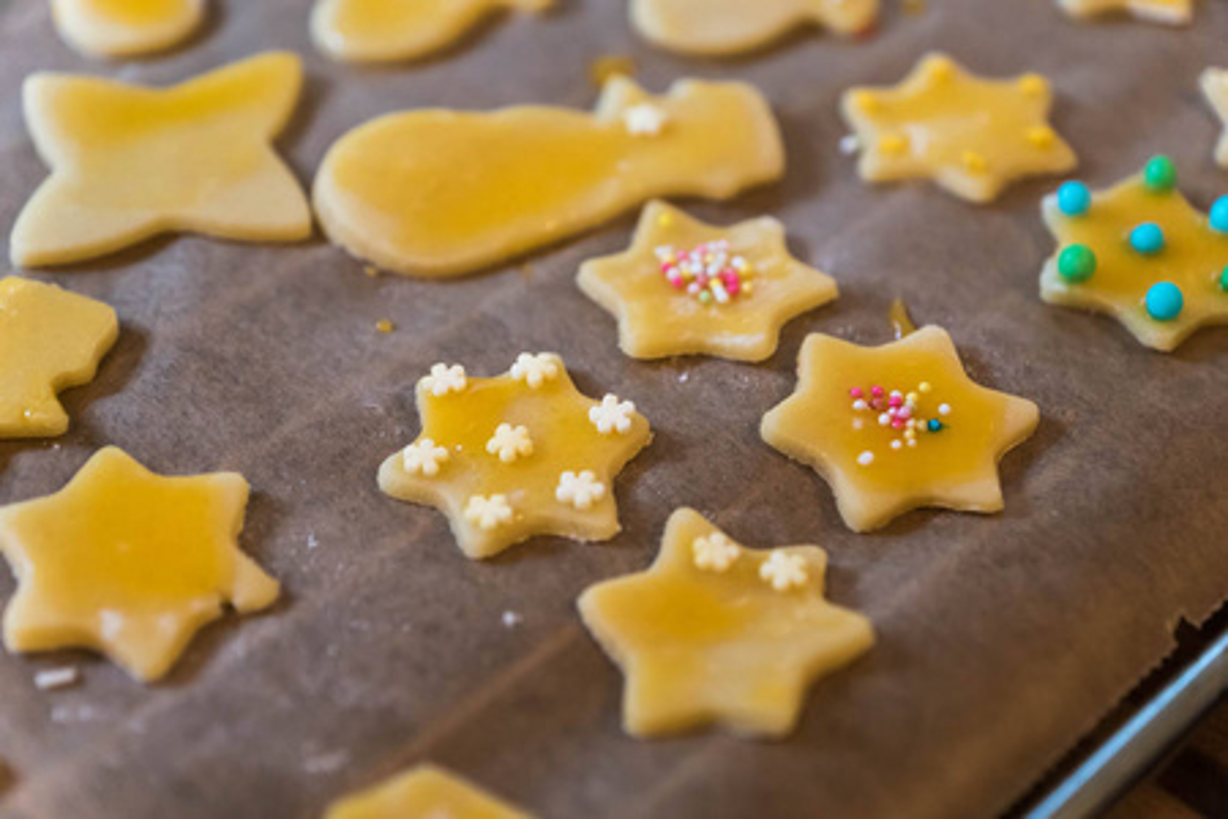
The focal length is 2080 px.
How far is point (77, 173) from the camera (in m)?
0.396
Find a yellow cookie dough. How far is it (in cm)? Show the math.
Location: (533, 170)
Opposite edges: (320, 214), (773, 126)
Apparent span = √((773 − 320)² + (214 − 126)²) = 461 px
Physical span ≈ 8.9 cm
Depth = focal length × physical span / apparent span = 2080 × 8.9 / 461 = 40.2 cm
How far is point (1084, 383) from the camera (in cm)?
36.9
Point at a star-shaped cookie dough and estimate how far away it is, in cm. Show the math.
Location: (159, 162)
Opposite edges: (31, 197), (282, 126)
Apparent span = √((282 − 31)² + (197 − 126)²) = 261 px
Physical span ≈ 5.0 cm
Depth = focal length × physical span / apparent span = 2080 × 5.0 / 261 = 39.8 cm
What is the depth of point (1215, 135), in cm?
41.5
